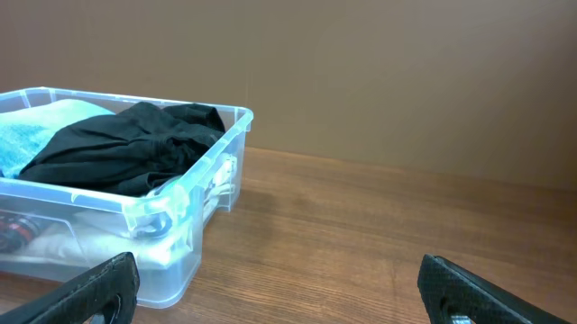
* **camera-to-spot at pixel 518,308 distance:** 2.4 inches
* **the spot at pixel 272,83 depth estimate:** 23.0 inches
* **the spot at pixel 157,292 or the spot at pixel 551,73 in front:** the spot at pixel 157,292
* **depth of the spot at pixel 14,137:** 13.0 inches
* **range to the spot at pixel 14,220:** 9.7 inches
